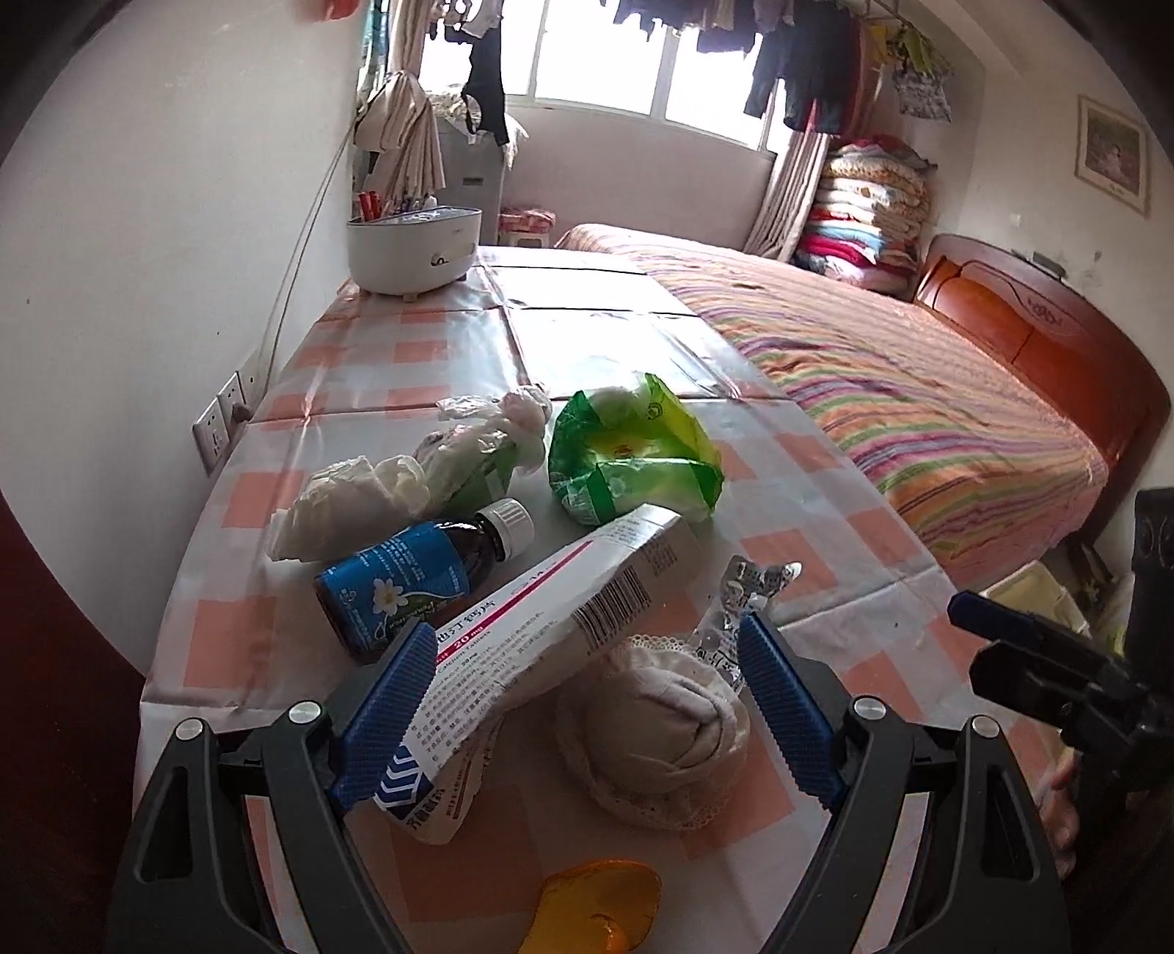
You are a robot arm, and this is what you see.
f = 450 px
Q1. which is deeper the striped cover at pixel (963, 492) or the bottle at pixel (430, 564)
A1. The striped cover

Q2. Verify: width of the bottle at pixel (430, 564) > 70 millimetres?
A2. No

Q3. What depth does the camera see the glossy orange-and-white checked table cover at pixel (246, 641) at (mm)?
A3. 173 millimetres

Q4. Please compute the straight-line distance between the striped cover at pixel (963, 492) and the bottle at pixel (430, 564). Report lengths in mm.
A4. 579 millimetres

